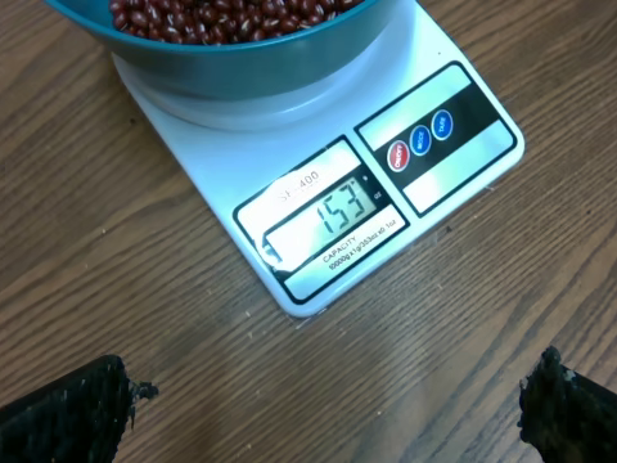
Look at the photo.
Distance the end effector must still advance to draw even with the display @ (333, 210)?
0.12 m

